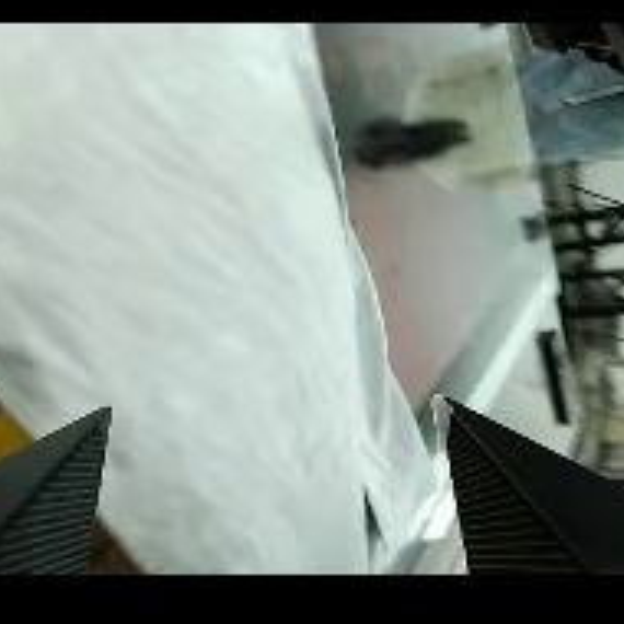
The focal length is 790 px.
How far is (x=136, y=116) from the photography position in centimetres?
41.1

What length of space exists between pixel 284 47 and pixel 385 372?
26.9cm

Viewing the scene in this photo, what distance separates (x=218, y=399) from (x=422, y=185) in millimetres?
378

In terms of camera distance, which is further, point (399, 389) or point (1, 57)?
point (399, 389)

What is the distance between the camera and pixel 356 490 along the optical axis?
1.997ft

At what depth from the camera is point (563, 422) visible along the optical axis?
1151 millimetres

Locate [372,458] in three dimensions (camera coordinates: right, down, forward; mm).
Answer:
(50, 120, 649)

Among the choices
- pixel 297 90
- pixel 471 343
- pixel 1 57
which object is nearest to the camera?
pixel 1 57

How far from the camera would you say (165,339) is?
41.9cm

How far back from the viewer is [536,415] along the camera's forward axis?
1052 mm

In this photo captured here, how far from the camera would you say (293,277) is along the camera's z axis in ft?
1.764

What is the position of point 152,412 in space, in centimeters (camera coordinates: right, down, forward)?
(-8.2, 5.2, 40.6)

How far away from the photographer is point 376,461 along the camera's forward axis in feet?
2.146

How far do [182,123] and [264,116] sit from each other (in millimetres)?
87

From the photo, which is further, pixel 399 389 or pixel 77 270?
pixel 399 389

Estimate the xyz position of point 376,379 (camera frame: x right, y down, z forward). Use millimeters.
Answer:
(52, 55, 649)

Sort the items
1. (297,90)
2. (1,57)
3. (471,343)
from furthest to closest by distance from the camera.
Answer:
(471,343)
(297,90)
(1,57)

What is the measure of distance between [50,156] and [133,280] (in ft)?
0.246

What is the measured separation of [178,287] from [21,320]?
109 mm

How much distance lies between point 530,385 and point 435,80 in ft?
1.423

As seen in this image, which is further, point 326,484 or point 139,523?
point 326,484

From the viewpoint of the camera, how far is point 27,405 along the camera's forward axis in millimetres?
335

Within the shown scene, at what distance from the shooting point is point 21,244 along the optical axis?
0.341 m
